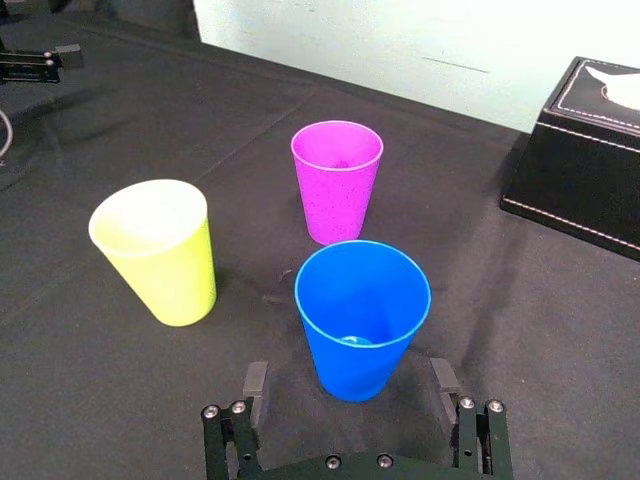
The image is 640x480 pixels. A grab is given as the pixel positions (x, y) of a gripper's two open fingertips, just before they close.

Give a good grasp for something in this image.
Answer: [[91, 276], [229, 225]]

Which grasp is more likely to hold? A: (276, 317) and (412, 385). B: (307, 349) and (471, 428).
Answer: A

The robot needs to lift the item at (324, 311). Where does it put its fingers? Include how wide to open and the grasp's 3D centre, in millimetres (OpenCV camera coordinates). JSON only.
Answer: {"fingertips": [[278, 309], [440, 333]], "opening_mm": 87, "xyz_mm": [18, 40, 209]}

